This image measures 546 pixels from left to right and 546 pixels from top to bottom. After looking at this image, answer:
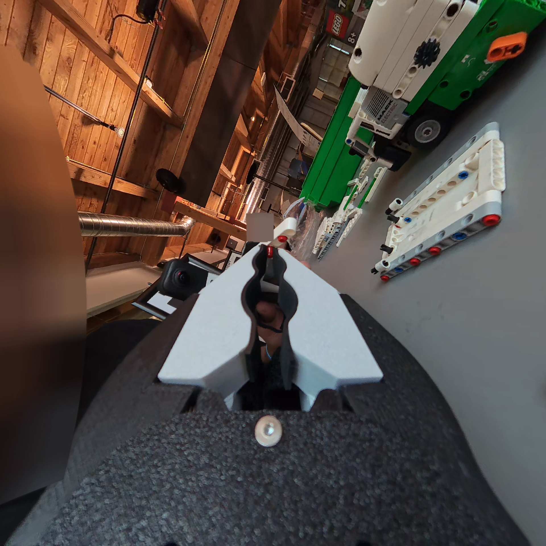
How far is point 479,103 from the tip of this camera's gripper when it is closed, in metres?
0.185

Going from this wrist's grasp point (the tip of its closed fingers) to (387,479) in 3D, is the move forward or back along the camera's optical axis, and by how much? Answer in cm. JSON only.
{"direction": "back", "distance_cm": 10.9}

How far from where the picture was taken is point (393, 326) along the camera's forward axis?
152mm

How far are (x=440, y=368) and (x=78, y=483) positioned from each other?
0.129 m

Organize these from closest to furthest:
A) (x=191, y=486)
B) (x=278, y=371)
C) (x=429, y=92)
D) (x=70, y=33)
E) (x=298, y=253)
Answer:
(x=191, y=486) < (x=429, y=92) < (x=278, y=371) < (x=298, y=253) < (x=70, y=33)

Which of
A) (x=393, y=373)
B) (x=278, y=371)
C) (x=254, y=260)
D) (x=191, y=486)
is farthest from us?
(x=278, y=371)

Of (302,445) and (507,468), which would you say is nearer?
(302,445)

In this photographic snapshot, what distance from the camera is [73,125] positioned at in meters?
2.516

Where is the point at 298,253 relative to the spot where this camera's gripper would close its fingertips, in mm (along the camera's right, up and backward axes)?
(72, 40, -481)

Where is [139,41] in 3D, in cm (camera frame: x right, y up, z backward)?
(-163.7, 284.4, -280.9)

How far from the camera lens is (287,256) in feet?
0.400

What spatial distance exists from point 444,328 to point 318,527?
108mm

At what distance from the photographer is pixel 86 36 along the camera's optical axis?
2100mm

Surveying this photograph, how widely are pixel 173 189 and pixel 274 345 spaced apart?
166.88 inches

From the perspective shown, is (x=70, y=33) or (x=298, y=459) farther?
(x=70, y=33)

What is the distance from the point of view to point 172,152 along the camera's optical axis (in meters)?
3.907

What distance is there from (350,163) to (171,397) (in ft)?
1.946

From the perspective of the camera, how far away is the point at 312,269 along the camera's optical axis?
53.9 cm

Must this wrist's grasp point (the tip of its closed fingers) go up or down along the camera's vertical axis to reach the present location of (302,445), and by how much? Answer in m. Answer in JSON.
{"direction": "down", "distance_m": 0.051}

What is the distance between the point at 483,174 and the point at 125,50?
4078 millimetres

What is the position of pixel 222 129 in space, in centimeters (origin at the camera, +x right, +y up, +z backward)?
(-88.7, 251.1, -400.2)

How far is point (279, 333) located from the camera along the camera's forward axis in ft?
0.821

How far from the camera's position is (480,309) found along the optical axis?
0.323 feet

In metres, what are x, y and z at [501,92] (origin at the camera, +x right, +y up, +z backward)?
(0.147, 0.115, -0.147)

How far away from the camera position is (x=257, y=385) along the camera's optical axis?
285 mm

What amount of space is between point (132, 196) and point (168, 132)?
48.72 inches
